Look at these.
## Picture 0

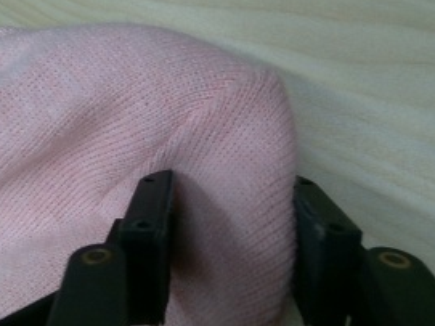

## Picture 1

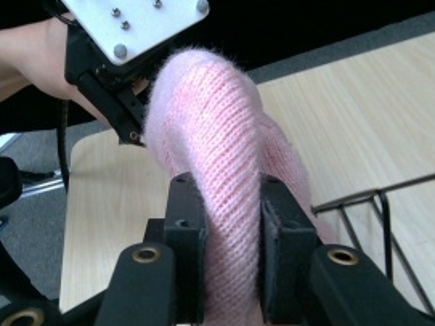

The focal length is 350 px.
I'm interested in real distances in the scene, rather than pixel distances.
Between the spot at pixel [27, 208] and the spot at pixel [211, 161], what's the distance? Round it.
~56 inches.
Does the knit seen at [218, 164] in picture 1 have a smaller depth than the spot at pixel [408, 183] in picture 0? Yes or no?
Yes.
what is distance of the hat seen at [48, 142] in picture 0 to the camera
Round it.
~4 inches.
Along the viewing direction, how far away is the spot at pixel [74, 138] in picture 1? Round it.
~57 inches.
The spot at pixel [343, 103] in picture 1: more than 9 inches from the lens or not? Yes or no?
Yes.
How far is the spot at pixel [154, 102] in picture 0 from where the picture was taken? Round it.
~4 inches.
